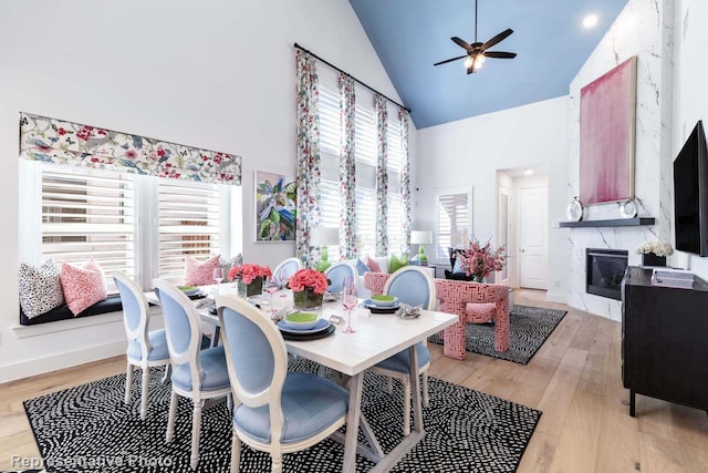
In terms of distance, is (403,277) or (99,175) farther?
(99,175)

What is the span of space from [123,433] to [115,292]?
1.90 m

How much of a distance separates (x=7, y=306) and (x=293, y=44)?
4.43 meters

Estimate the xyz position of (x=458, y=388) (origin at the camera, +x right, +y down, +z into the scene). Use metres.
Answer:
(0.82, 1.18, 2.58)

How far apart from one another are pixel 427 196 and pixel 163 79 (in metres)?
5.50

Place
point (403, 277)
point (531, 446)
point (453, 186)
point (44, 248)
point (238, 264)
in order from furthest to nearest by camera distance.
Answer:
point (453, 186), point (238, 264), point (44, 248), point (403, 277), point (531, 446)

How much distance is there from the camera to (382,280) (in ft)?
12.3

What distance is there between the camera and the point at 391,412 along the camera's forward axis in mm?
2213

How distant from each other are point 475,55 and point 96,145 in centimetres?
421

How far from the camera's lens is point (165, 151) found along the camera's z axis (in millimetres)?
3516

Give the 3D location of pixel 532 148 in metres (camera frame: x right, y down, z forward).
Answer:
(3.30, -1.62, 6.11)

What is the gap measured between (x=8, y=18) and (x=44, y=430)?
3.14 m

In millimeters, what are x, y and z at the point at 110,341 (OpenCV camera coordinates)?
(-2364, 1018, 3205)

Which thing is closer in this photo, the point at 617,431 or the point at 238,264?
the point at 617,431

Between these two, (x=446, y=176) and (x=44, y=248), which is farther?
(x=446, y=176)

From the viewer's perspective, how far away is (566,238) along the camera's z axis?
5797 mm

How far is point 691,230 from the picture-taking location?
8.07ft

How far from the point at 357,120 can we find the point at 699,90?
4476mm

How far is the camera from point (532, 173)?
7113 mm

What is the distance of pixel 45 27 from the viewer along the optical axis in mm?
2836

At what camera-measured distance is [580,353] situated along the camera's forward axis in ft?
10.9

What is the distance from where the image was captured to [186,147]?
369cm

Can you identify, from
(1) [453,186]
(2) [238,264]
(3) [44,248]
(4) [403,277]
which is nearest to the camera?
(4) [403,277]
